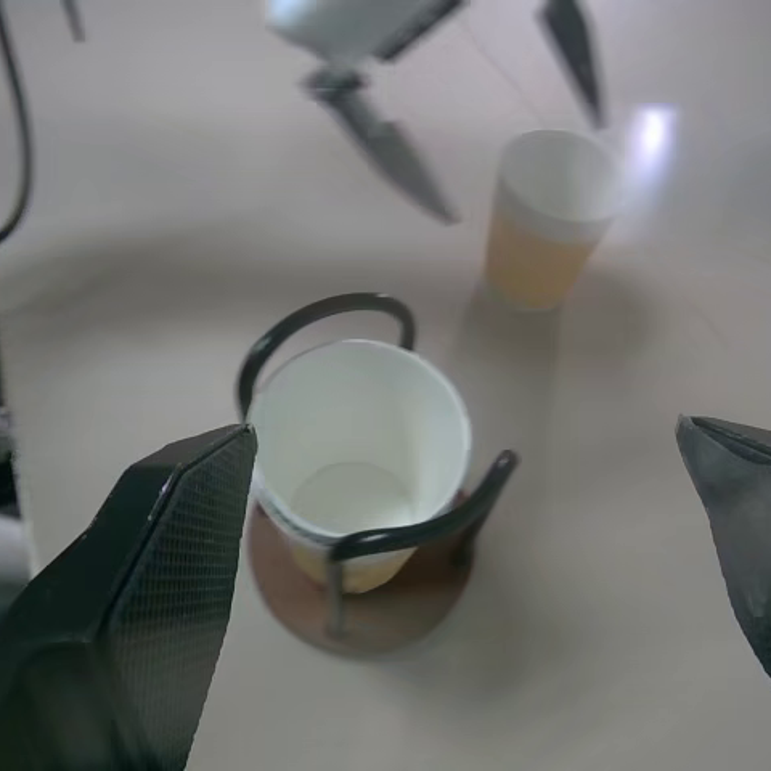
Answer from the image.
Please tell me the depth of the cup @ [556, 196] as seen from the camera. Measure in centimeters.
33.5 cm
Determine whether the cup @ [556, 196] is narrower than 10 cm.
Yes
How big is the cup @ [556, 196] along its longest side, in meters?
0.100 m
